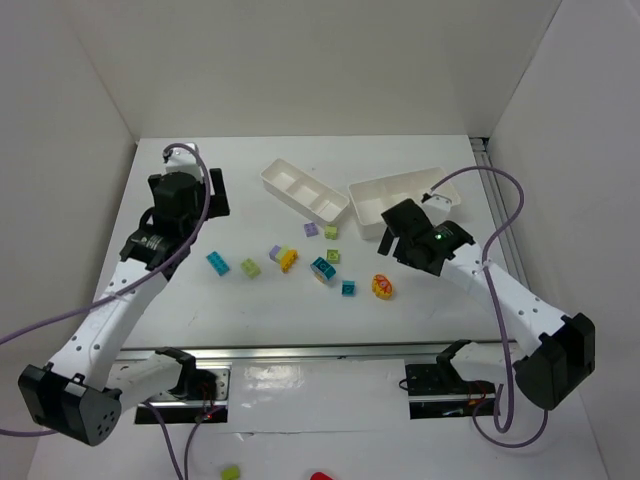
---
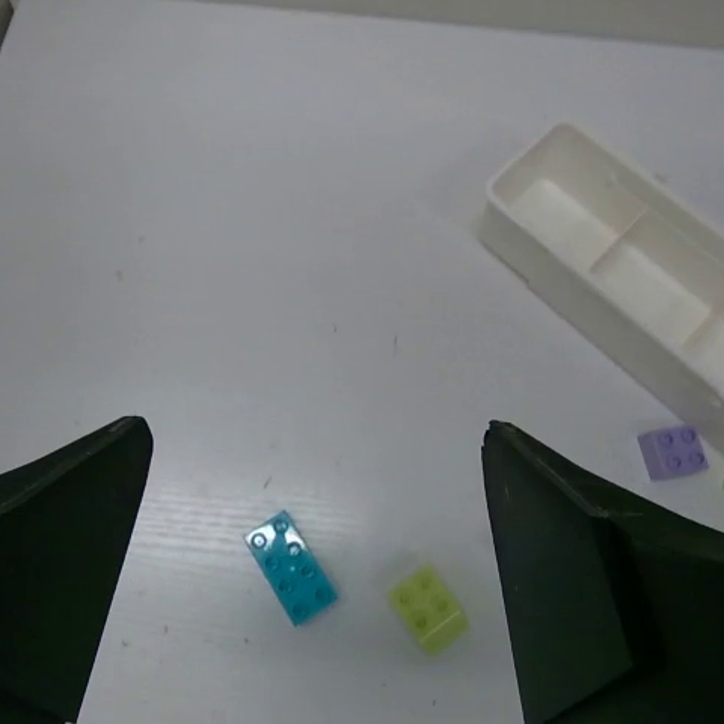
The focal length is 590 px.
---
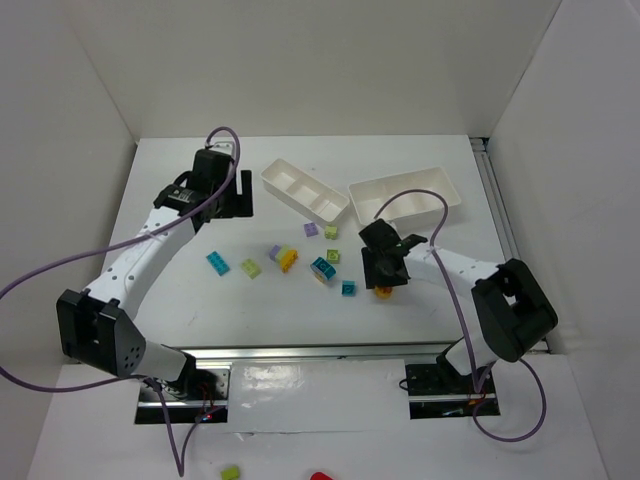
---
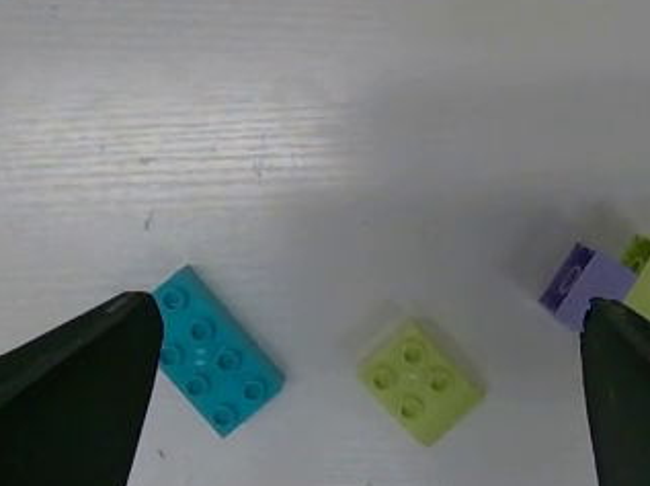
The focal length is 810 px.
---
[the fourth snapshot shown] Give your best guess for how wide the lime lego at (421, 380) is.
roughly 4.6 centimeters

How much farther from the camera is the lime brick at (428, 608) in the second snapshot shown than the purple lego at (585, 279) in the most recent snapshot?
4.9 centimeters

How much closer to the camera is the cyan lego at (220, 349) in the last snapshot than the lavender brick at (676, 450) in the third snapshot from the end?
7.1 centimeters

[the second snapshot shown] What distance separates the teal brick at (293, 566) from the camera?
roughly 36.5 centimeters

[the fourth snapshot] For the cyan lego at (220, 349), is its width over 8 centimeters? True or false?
false

